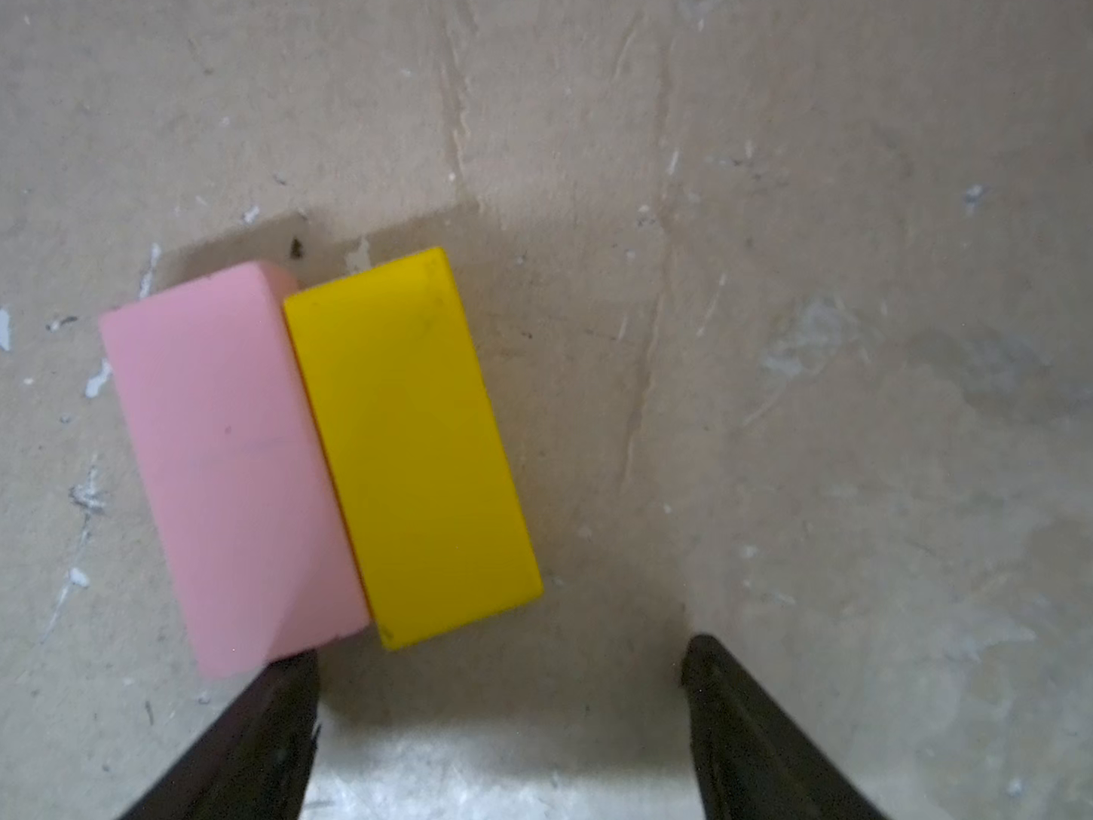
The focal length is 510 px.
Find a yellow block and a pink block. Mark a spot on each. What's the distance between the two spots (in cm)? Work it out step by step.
Yellow block: at (378, 326), depth ≈ 8.5 cm
Pink block: at (197, 345), depth ≈ 8.5 cm
Gap across the image ≈ 3.0 cm
Depth gap = 8.5 − 8.5 = 0.0 cm
Total distance = √(gap across the image² + depth gap²) = √(3.0² + 0.0²) = 3.0 cm
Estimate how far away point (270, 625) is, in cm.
8.5
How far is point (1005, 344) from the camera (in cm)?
9.9
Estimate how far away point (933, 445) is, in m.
0.099
